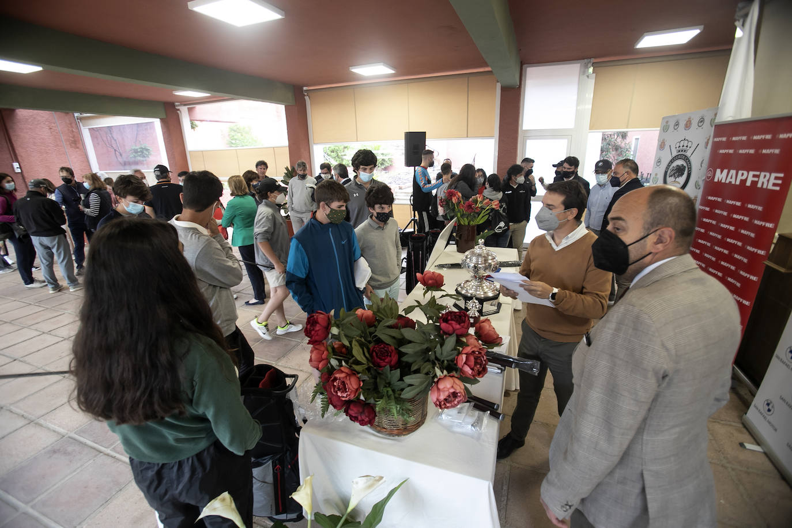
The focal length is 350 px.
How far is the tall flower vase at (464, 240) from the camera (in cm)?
311.9
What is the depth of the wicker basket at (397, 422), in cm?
117.5
